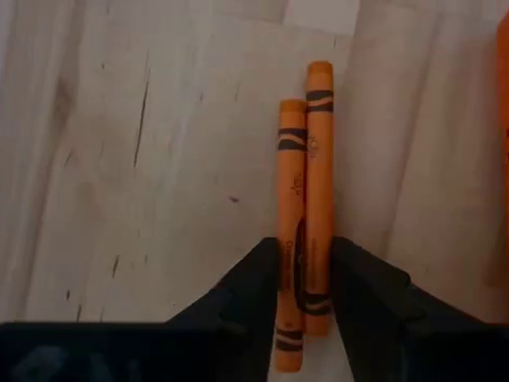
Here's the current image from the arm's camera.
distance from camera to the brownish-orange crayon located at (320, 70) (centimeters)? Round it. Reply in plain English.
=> The distance from the camera to the brownish-orange crayon located at (320, 70) is 10 cm.
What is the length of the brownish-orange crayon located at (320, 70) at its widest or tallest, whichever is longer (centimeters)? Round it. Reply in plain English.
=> Tip to tip, the brownish-orange crayon located at (320, 70) measures about 8 cm.
